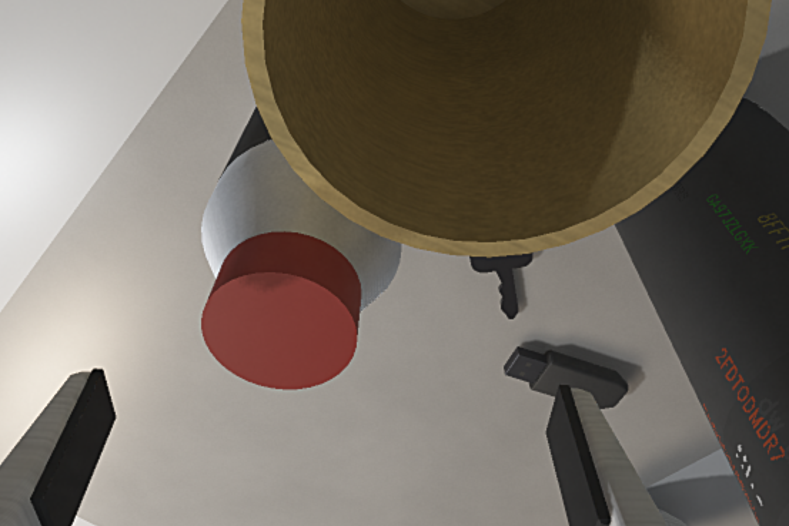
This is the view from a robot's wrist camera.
Which way to the plug near (565, 372) from the tool tip, left or right?
Answer:
right
Which is closest to the gripper fingers — the bottle near (284, 271) or the can near (745, 305)?
Answer:
bottle
Please report the distance between the fingertips and the cup near (504, 36). Measure in centimetres.
Answer:
10.1
How far in front of the end effector tip, along its axis, is the plug near (565, 372), in centimetres?
Answer:
9.7
I need the approach-axis distance from the fingertips to the surface at (36, 308). Measure in centimetres.
Answer:
11.4
Checking alignment with the surface at (36, 308): does the arm go left or right?
Answer:
left
